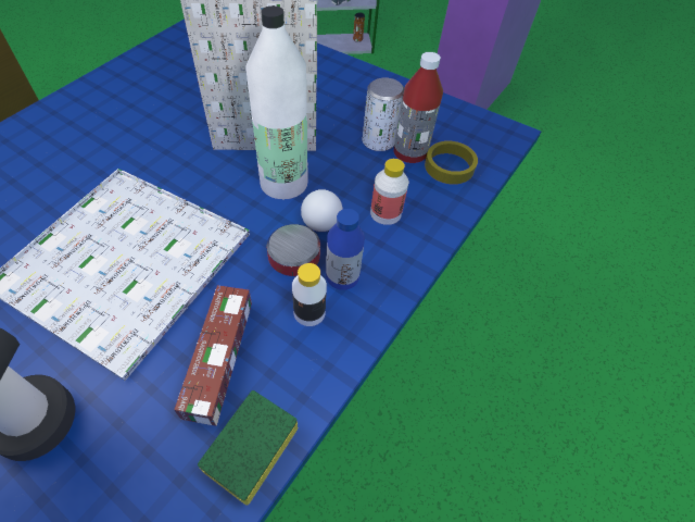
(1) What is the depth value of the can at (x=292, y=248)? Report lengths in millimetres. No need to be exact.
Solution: ~734 mm.
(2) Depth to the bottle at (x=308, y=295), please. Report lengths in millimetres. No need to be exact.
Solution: ~633 mm.
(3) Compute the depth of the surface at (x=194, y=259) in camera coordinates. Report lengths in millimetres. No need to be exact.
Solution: ~749 mm.
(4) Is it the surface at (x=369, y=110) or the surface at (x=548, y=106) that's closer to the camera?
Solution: The surface at (x=369, y=110).
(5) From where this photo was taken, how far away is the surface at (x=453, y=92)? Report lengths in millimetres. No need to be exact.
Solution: ~2031 mm.
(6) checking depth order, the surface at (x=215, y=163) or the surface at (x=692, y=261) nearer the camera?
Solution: The surface at (x=215, y=163).
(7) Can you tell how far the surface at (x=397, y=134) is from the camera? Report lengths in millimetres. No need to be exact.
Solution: ~890 mm.
